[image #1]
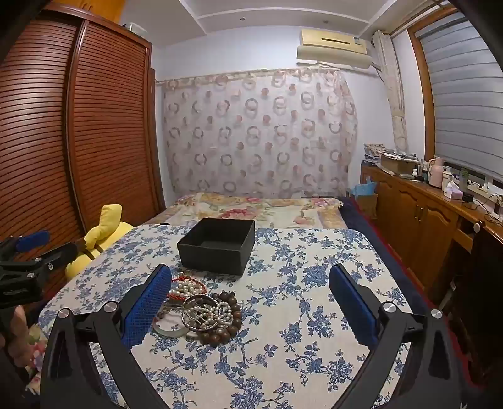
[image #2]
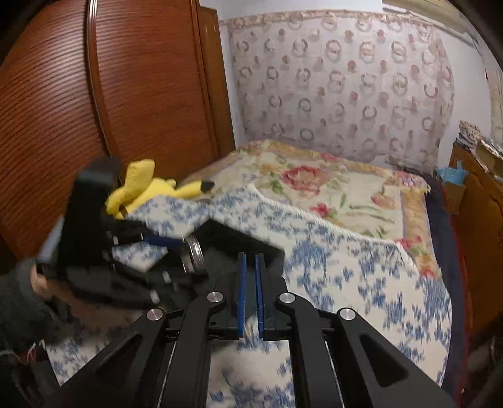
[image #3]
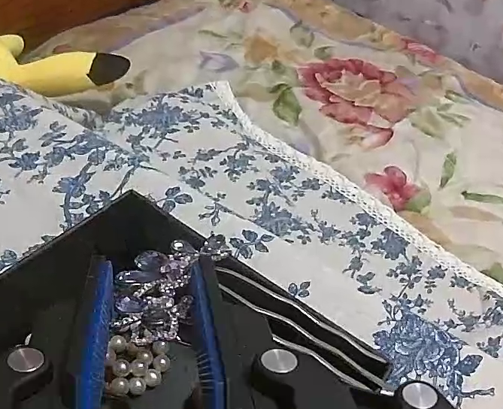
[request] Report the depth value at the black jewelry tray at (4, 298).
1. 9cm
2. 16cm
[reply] 2
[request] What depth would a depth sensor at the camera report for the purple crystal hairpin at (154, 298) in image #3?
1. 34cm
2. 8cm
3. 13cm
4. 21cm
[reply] 3
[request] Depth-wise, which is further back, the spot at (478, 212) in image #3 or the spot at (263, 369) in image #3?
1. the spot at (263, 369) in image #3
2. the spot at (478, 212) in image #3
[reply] 2
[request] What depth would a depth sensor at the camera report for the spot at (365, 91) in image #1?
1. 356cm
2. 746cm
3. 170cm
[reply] 3
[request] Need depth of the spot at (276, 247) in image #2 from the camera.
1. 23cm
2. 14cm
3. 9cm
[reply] 1
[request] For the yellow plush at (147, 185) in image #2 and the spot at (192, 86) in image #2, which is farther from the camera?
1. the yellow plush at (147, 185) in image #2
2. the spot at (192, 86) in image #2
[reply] 2
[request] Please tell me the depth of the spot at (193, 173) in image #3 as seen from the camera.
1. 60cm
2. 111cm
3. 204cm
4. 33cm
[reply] 1
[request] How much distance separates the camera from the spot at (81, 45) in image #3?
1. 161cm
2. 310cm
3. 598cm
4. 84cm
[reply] 4
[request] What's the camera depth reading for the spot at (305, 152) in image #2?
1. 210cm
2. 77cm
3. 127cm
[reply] 3
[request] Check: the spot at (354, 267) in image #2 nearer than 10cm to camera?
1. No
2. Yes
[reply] 1
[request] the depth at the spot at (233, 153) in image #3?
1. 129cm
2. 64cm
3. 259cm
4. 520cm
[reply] 2
